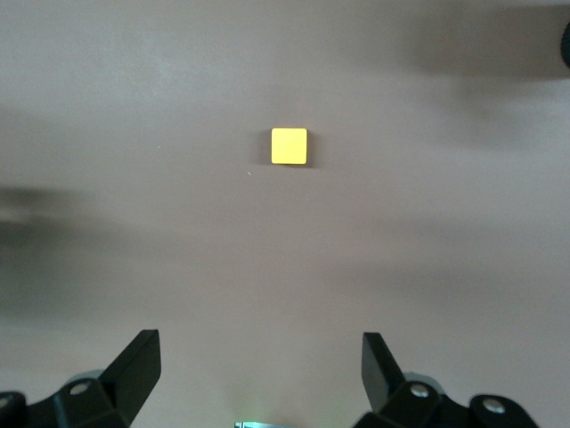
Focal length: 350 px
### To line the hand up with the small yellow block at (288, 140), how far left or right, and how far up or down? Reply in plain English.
15 millimetres to the right and 127 millimetres up in the gripper's frame.

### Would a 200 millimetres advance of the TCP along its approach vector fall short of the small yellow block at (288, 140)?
Yes

